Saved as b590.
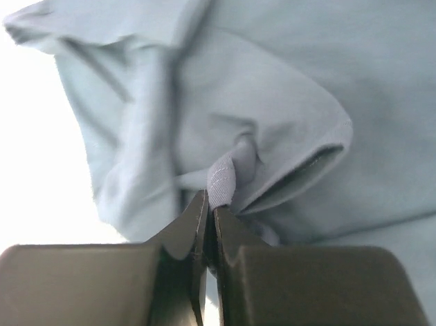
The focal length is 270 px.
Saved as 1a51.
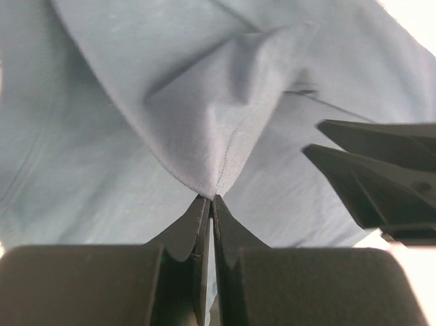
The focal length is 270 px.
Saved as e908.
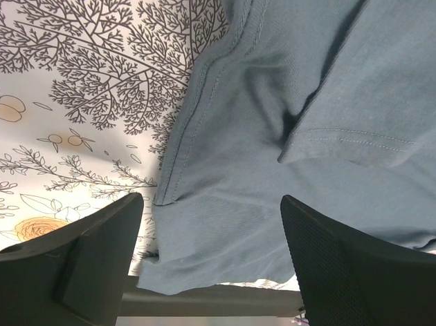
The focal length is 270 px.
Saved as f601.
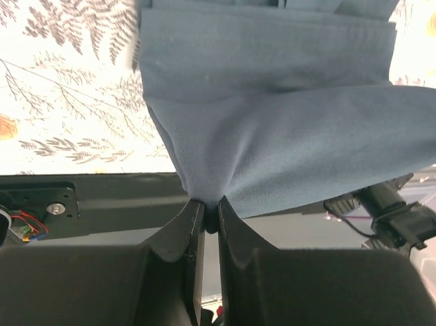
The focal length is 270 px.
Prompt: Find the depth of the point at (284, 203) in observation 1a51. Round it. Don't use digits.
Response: Fourteen inches

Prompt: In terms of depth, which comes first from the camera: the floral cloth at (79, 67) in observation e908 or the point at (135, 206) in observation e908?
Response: The floral cloth at (79, 67) in observation e908

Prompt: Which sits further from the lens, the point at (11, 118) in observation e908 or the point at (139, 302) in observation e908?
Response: The point at (139, 302) in observation e908

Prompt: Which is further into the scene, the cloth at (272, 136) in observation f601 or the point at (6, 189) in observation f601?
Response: The point at (6, 189) in observation f601

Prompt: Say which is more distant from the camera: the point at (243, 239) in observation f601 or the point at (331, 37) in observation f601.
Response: The point at (331, 37) in observation f601

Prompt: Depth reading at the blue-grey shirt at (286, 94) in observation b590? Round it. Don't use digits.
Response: Seven inches

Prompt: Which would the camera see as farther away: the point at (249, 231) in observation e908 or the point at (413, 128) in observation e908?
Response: The point at (249, 231) in observation e908

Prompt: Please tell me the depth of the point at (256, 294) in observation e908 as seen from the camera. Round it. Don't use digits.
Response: Sixteen inches

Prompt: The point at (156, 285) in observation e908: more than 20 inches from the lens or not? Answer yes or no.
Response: No

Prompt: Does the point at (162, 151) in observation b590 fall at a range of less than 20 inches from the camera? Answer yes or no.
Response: Yes

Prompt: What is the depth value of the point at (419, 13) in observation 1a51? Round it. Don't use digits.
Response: Twelve inches

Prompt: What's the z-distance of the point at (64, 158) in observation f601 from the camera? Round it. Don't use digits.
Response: Eleven inches

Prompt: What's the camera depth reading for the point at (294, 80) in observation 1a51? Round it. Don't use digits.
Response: Ten inches

